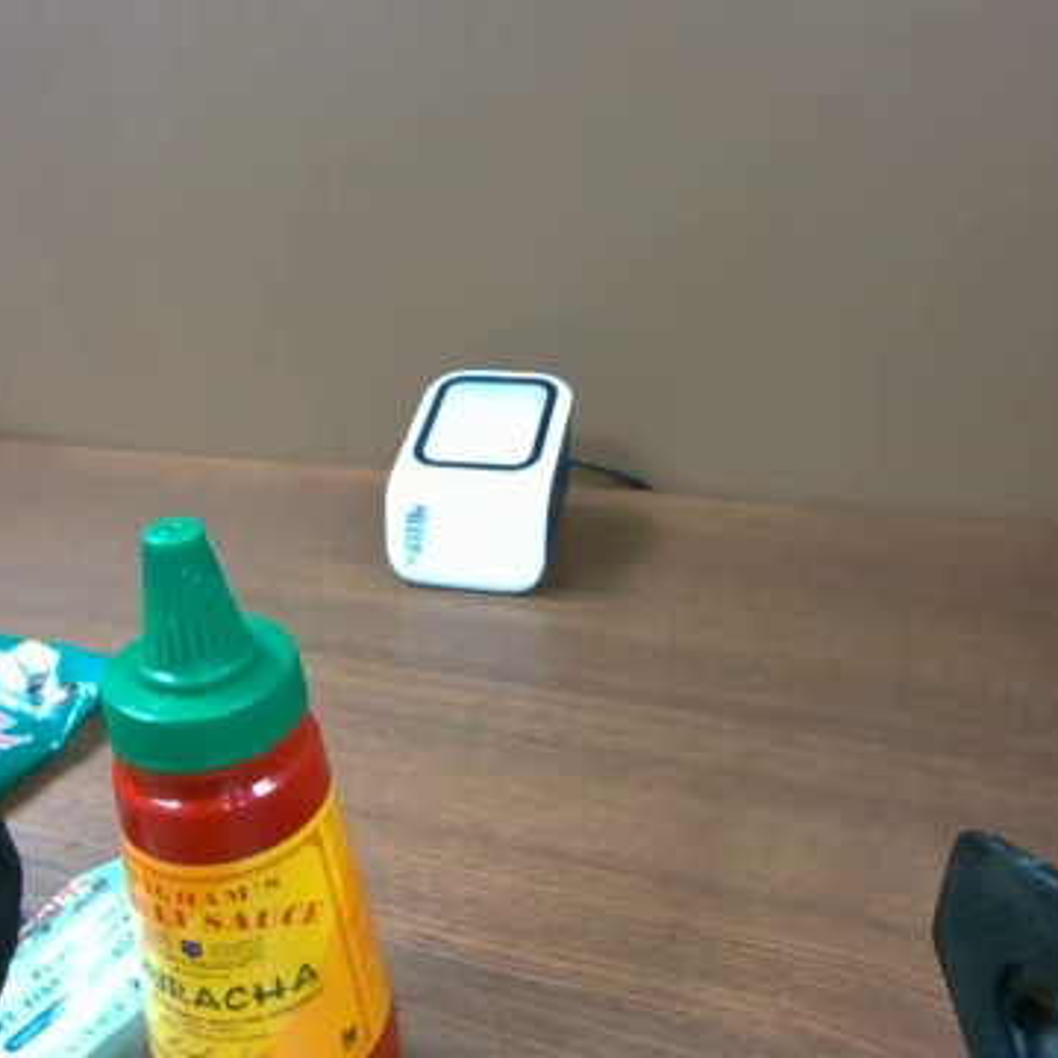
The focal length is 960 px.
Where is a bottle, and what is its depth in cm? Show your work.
Location: (263, 953)
Opposite edges: (119, 810), (329, 781)
Size in the image = sqrt((329 - 119)^2 + (810 - 781)^2) = 212 px
Real size ≈ 4.2 cm
Distance from the camera = focal length * real size / size in the image = 960 * 4.2 / 212 = 19.0 cm
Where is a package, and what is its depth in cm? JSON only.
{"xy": [72, 983], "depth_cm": 26.1}
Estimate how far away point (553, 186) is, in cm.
57.9
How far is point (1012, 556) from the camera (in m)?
0.54
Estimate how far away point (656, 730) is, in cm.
41.2
